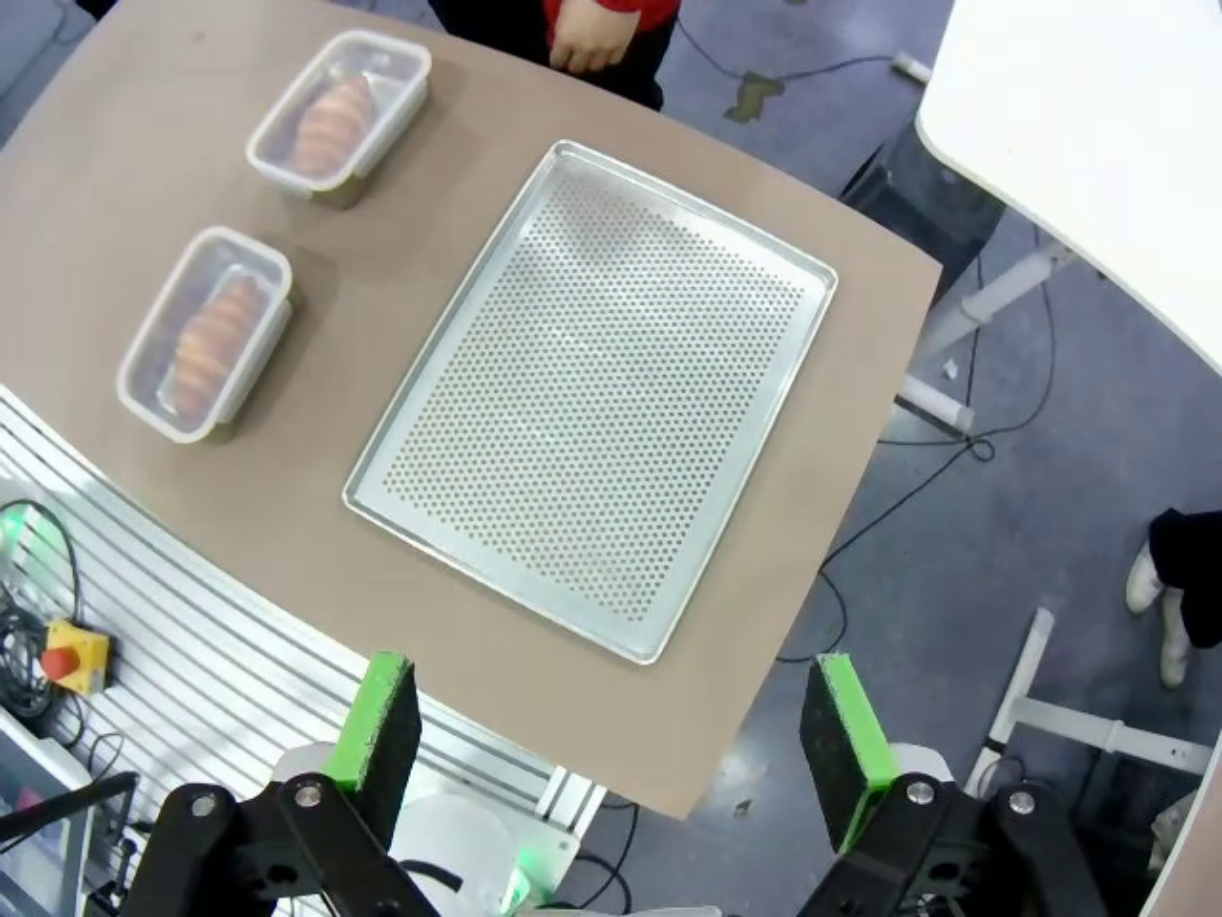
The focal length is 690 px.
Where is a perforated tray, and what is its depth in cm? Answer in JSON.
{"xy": [566, 444], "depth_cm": 60.1}
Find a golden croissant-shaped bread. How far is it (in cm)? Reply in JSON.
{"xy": [214, 339], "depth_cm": 56.9}
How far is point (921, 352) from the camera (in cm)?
125.6
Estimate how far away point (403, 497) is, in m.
0.588
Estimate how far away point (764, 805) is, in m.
1.416
